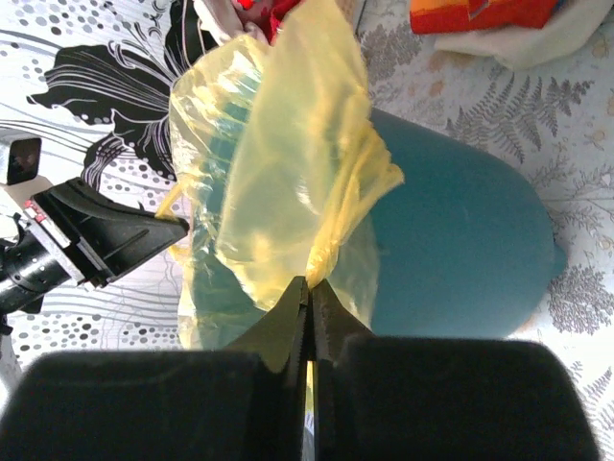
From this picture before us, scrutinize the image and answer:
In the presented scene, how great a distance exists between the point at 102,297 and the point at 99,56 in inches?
19.71

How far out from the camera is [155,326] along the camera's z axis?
89.7cm

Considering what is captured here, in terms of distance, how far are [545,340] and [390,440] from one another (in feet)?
1.314

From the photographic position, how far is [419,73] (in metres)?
0.516

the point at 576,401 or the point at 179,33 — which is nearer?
the point at 576,401

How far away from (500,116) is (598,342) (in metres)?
0.244

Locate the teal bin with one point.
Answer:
[460,230]

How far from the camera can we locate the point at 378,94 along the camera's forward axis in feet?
1.921

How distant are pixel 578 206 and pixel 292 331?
0.355 m

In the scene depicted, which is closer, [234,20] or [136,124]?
[234,20]

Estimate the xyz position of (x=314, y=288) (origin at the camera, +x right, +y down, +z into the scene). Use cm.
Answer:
(0.2, 1.8, 12.9)

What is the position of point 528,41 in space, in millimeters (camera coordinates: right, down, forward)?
(209, -185, 350)

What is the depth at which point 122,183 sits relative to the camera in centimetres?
79.9

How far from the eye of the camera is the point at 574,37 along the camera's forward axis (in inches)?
13.34

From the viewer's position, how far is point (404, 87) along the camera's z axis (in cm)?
53.8

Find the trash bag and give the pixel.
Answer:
(278,173)

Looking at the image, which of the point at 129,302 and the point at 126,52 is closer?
the point at 126,52

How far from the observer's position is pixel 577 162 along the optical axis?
34.0 centimetres

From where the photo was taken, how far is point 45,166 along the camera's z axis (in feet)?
2.352
